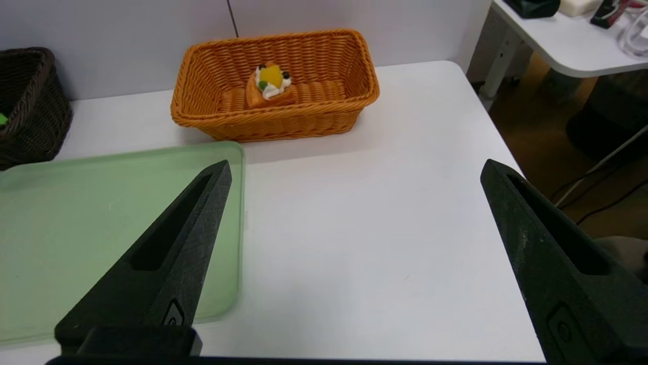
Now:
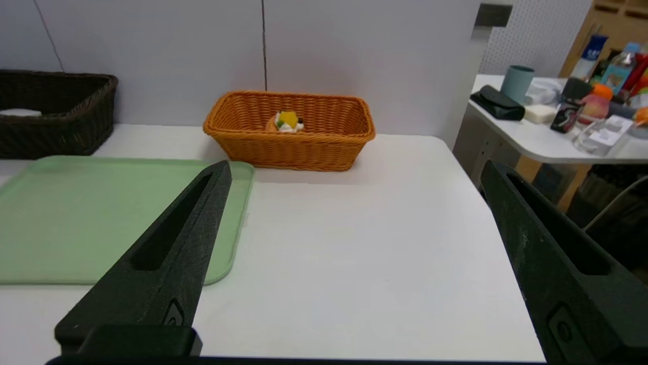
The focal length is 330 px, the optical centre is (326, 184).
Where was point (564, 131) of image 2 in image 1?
[608, 25]
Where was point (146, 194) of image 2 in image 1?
[131, 201]
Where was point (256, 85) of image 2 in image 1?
[224, 32]
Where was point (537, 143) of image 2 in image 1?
[571, 51]
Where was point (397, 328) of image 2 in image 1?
[422, 336]
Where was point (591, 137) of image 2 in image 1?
[643, 33]
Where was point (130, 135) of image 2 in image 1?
[93, 117]
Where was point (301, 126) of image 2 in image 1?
[289, 82]
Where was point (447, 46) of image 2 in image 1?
out of view
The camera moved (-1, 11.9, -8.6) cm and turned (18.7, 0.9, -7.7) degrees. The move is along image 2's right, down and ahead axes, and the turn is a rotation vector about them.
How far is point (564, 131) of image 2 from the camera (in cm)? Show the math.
In image 1: (608, 25)
Lens distortion: small
With the camera's turn undone = (608, 25) rotated by (-18.7, -0.9, 7.7) degrees = (588, 178)
Shift in y = 178 - 131 = 47 px
Pixels from centre = 178 - 184 = -6 px
Depth = (focal length * move down - pixels from centre * move ahead) / shift = (330 * 11.9 - (-6) * (-8.6)) / 47 = (3927 - 51.6) / 47 = 3875.4 / 47 = 82.5 cm
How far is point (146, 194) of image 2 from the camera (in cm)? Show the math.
In image 1: (131, 201)
Lens distortion: small
With the camera's turn undone = (131, 201) rotated by (-18.7, -0.9, 7.7) degrees = (104, 286)
Shift in y = 286 - 194 = 92 px
Pixels from centre = 286 - 184 = 102 px
Depth = (focal length * move down - pixels from centre * move ahead) / shift = (330 * 11.9 - 102 * (-8.6)) / 92 = (3927 - (-877.2)) / 92 = 4804.2 / 92 = 52.2 cm
